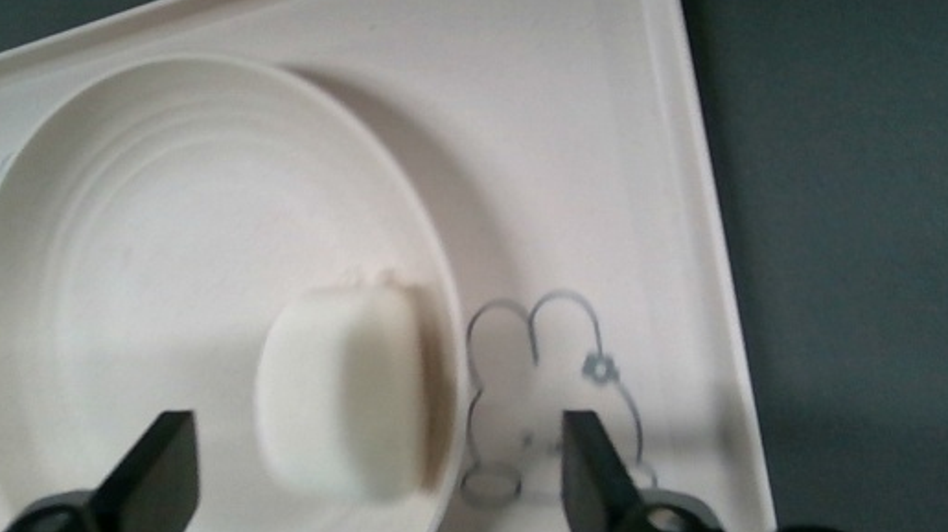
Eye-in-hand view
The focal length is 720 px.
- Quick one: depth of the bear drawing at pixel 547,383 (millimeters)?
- The depth is 213 mm.
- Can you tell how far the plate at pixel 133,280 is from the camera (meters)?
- Estimated at 0.265 m.
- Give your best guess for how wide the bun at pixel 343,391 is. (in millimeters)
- 56 mm, roughly.
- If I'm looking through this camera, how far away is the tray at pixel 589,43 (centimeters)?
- 21.1 cm, roughly.
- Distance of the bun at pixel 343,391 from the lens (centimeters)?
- It's about 22.7 cm away.
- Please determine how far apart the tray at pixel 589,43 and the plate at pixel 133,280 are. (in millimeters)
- 183 mm
